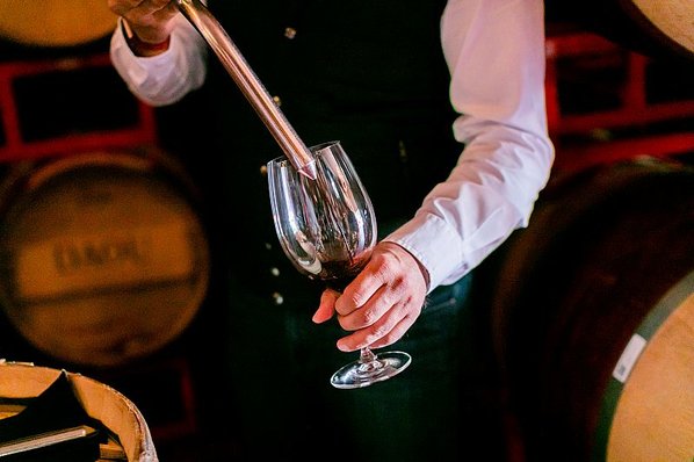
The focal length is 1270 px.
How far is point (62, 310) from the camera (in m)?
1.732
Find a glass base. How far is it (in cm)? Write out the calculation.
Position in the image: (370, 370)
Opposite edges: (330, 382), (411, 358)
Apparent span = sqrt((411 - 330)^2 + (382 - 358)^2) = 84 px
Actual span ≈ 7.8 cm
Depth = focal length * actual span / apparent span = 1270 * 7.8 / 84 = 117.9 cm
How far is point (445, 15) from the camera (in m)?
1.312
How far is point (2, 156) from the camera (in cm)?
171.0
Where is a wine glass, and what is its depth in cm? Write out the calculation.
Position in the image: (330, 239)
Opposite edges: (309, 149), (374, 381)
Apparent span = sqrt((374 - 309)^2 + (381 - 149)^2) = 241 px
Actual span ≈ 21.1 cm
Depth = focal length * actual span / apparent span = 1270 * 21.1 / 241 = 111.2 cm
